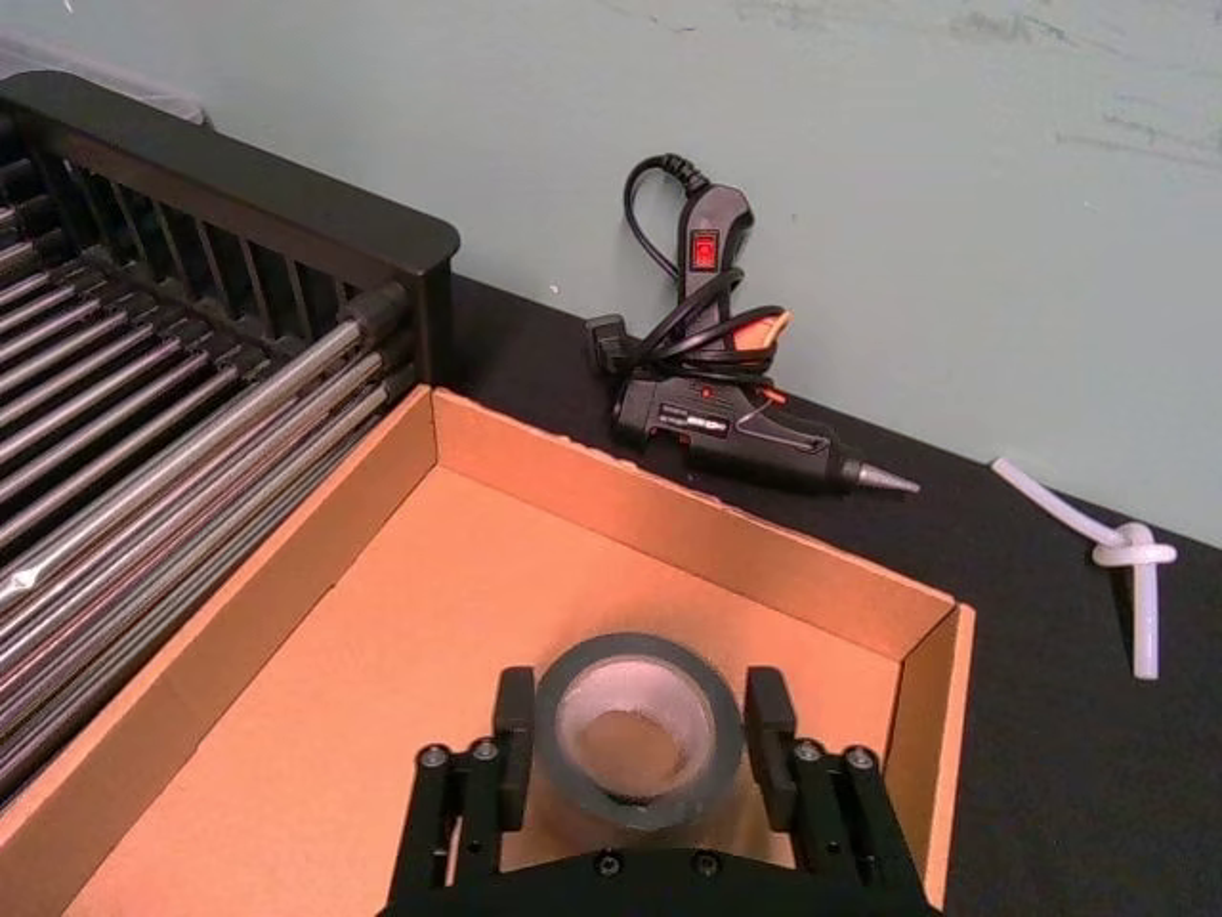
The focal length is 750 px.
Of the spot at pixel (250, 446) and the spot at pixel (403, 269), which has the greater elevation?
spot at pixel (403, 269)
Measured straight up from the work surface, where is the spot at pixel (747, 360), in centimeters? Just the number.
4.7
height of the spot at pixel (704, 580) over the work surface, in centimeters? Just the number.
0.0
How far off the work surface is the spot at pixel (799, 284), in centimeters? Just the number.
5.9
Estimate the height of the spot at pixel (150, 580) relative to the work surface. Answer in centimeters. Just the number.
5.2
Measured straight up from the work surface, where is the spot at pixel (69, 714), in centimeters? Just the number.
3.5
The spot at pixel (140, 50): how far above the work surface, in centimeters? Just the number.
6.5
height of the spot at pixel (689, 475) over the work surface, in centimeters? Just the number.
0.0
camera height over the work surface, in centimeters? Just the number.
23.1
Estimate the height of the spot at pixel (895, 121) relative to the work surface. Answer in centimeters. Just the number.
13.0
